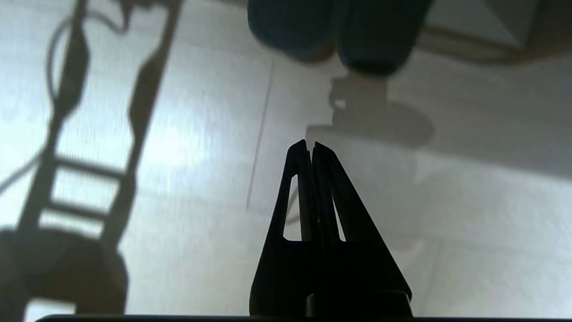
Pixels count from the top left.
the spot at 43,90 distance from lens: 34.7 centimetres.
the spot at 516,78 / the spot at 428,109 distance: 12.5 centimetres.
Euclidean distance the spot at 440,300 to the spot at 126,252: 45.0 centimetres.
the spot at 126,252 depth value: 38.6 centimetres.
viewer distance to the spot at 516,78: 37.6 centimetres.
